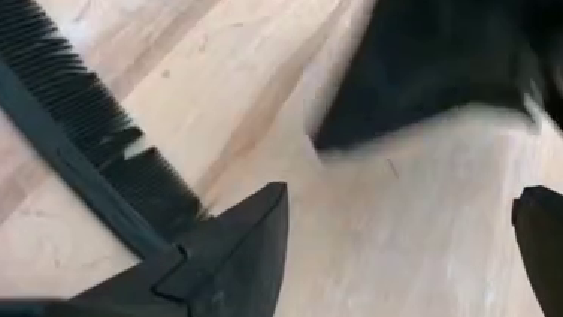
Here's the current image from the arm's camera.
The black comb near (0,32): left or right of the hand? -> left
Along the gripper's axis, how far is the black comb near (0,32) ahead of the jaws? Measure in centimetres. Leave out the unit. -> 5.7
